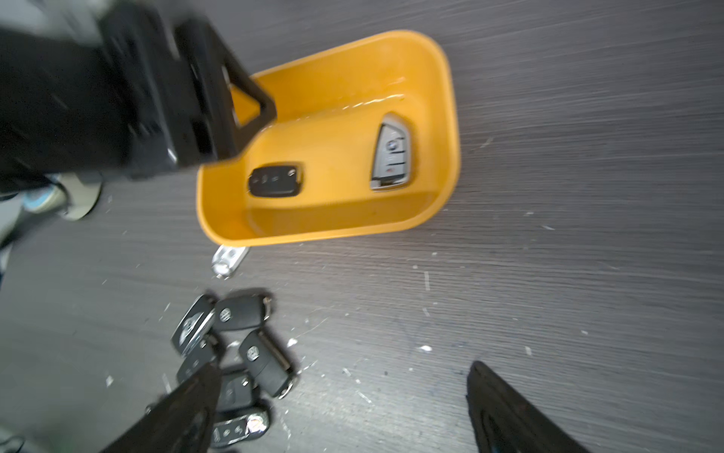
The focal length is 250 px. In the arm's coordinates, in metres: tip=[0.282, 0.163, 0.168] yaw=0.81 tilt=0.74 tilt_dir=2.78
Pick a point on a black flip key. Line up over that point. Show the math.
Black flip key: pixel (267, 365)
Where the gripper would land: (407, 319)
Offset right in the picture ≈ -0.140 m
Offset up in the picture ≈ -0.047 m
Picture right, in the arm's axes = (cos(yaw), sin(yaw)) = (cos(0.81), sin(0.81)) = (0.689, 0.724)
Picture up, in the arm's axes = (-sin(yaw), cos(yaw)) = (-0.724, 0.689)
Move = offset right · picture right + offset up · picture up = -0.140 · (0.689, 0.724) + (-0.047) · (-0.724, 0.689) = (-0.062, -0.134) m
Target = tip + move = (0.282, 0.163) + (-0.062, -0.134) = (0.220, 0.029) m
Length of the move = √((-0.062)² + (-0.134)²) = 0.148 m
Lined up before moving (within 0.02 m)? 0.148 ≥ 0.02, so no
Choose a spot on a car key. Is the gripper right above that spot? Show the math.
Car key: pixel (194, 324)
Where the gripper would land: (407, 319)
Offset right in the picture ≈ -0.244 m
Offset up in the picture ≈ -0.015 m
Picture right, in the arm's axes = (cos(yaw), sin(yaw)) = (cos(0.81), sin(0.81)) = (0.689, 0.724)
Picture up, in the arm's axes = (-sin(yaw), cos(yaw)) = (-0.724, 0.689)
Move = offset right · picture right + offset up · picture up = -0.244 · (0.689, 0.724) + (-0.015) · (-0.724, 0.689) = (-0.157, -0.187) m
Target = tip + move = (0.282, 0.163) + (-0.157, -0.187) = (0.125, -0.024) m
Length of the move = √((-0.157)² + (-0.187)²) = 0.244 m
Lined up (within 0.02 m)? 0.244 ≥ 0.02, so no
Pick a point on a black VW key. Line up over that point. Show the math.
Black VW key: pixel (237, 384)
Where the gripper would land: (407, 319)
Offset right in the picture ≈ -0.178 m
Offset up in the picture ≈ -0.068 m
Picture right, in the arm's axes = (cos(yaw), sin(yaw)) = (cos(0.81), sin(0.81)) = (0.689, 0.724)
Picture up, in the arm's axes = (-sin(yaw), cos(yaw)) = (-0.724, 0.689)
Move = offset right · picture right + offset up · picture up = -0.178 · (0.689, 0.724) + (-0.068) · (-0.724, 0.689) = (-0.073, -0.176) m
Target = tip + move = (0.282, 0.163) + (-0.073, -0.176) = (0.209, -0.013) m
Length of the move = √((-0.073)² + (-0.176)²) = 0.191 m
Lined up before moving (within 0.02 m)? 0.191 ≥ 0.02, so no
